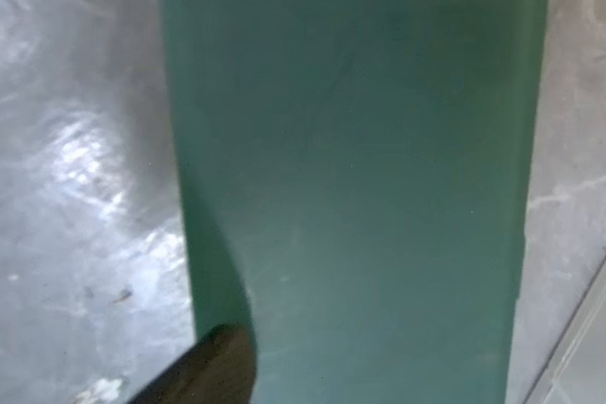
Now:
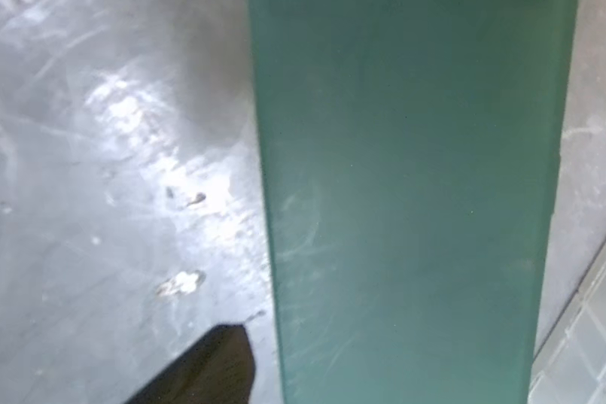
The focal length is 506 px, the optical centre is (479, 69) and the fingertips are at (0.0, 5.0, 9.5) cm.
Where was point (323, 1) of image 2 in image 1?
[259, 87]
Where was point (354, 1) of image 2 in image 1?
[294, 85]
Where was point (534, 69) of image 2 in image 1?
[493, 147]
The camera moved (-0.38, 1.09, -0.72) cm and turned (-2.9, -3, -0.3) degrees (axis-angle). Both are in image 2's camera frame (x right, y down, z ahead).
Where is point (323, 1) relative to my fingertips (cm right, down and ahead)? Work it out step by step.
Same point in image 1: (259, 87)
Lens distortion: small, but non-square pixels can throw off triangulation
Depth ≈ 9.6 cm
Right of the camera = (x − centre x) × depth / focal length = (323 − 479) × 9.6 / 506 = -3.0 cm
Down from the camera = (y − centre y) × depth / focal length = (1 − 69) × 9.6 / 506 = -1.3 cm
Offset = (right, down, depth) − fingertips = (-3.0, -1.3, 9.6) − (0.0, 5.0, 9.5) = (-3.0, -6.3, 0.1) cm
Is that point where the fingertips would close? no
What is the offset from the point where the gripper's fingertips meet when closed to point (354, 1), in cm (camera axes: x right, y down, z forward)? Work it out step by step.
Same point in image 1: (294, 85)
Lens distortion: small
Without the rotation = (294, 85) rotated by (2.9, 3, 0.3) degrees = (324, 58)
Parallax in y = 58 − 1 = 57 px
Pixels from centre = 58 − 69 = -11 px
Depth = (focal length × move down − pixels from centre × move ahead) / parallax = (506 × 1.09 − (-11) × (-0.72)) / 57 = (551.54 − 7.92) / 57 = 543.62 / 57 = 9.5 cm
Right of the camera = (x − centre x) × depth / focal length = (354 − 479) × 9.5 / 506 = -2.3 cm
Down from the camera = (y − centre y) × depth / focal length = (1 − 69) × 9.5 / 506 = -1.3 cm
Offset = (right, down, depth) − fingertips = (-2.3, -1.3, 9.5) − (0.0, 5.0, 9.5) = (-2.3, -6.3, 0.0) cm
Is that point where the fingertips would close? no
